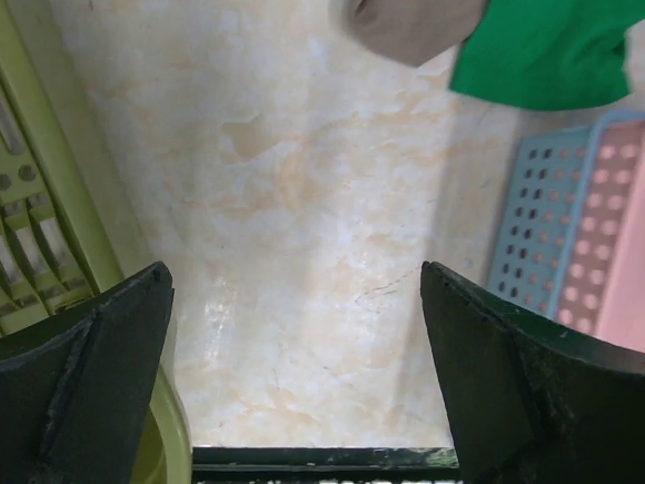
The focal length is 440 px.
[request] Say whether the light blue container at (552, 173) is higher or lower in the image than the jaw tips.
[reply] The light blue container at (552, 173) is higher in the image.
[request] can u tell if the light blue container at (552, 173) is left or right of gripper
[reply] I'm going with right.
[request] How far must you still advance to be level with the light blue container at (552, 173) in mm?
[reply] Approximately 136 mm.
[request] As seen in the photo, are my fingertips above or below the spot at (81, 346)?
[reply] The fingertips appear above the spot at (81, 346) in the photo.
